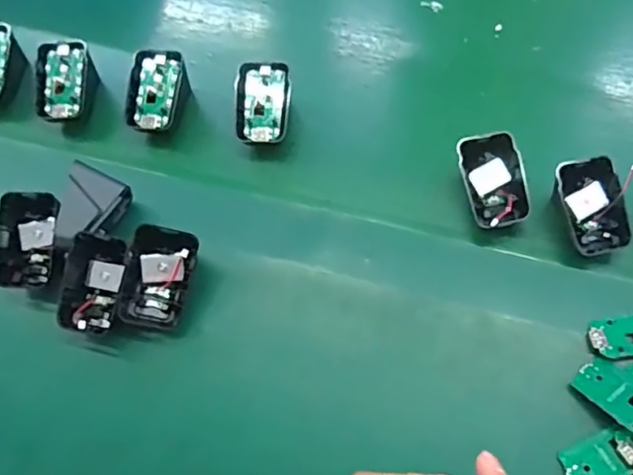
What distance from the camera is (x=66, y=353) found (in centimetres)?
43.1

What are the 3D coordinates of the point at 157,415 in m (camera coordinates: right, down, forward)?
(-0.106, 0.123, 0.401)

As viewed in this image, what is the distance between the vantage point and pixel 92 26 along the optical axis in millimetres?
812

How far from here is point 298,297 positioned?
1.376ft

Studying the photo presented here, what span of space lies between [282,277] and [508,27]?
32.1cm

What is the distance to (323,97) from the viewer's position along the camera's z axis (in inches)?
20.65

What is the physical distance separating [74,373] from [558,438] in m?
0.336

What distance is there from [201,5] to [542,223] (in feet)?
1.309

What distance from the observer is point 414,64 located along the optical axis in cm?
52.8

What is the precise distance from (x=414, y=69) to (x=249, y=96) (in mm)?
152

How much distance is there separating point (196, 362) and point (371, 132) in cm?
24.7

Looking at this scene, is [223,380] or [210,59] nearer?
[223,380]

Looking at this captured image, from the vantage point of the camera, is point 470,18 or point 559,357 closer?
point 559,357

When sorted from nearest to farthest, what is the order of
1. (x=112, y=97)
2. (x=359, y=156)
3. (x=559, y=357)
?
(x=559, y=357)
(x=359, y=156)
(x=112, y=97)

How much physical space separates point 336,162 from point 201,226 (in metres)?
0.128

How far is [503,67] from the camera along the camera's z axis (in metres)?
0.512

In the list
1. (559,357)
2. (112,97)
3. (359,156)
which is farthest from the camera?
(112,97)

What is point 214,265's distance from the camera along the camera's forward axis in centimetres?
42.6

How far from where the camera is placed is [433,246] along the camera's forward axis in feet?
1.435

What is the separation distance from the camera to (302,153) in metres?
0.507

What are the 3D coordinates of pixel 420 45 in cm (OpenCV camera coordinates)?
(9.9, -17.6, 53.7)

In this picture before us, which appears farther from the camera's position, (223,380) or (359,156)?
(359,156)

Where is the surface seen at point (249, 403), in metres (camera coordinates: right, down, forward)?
(-0.044, 0.117, 0.402)
